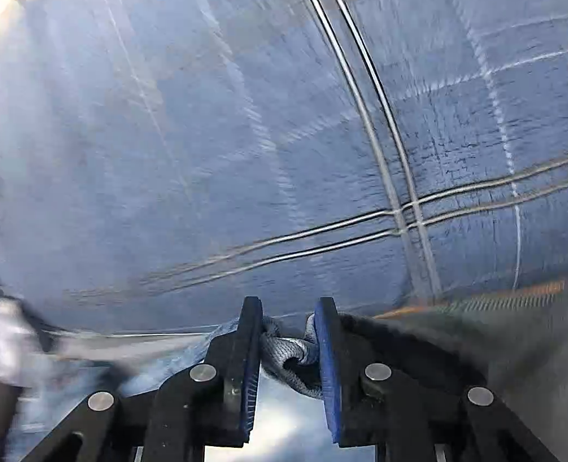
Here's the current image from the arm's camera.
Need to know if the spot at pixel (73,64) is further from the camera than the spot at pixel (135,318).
Nope

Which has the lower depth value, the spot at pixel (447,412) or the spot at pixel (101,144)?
The spot at pixel (447,412)

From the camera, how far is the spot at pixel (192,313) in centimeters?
34.0 centimetres

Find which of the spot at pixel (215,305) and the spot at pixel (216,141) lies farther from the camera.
The spot at pixel (215,305)

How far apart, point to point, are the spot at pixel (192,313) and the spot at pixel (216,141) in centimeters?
18.8 centimetres

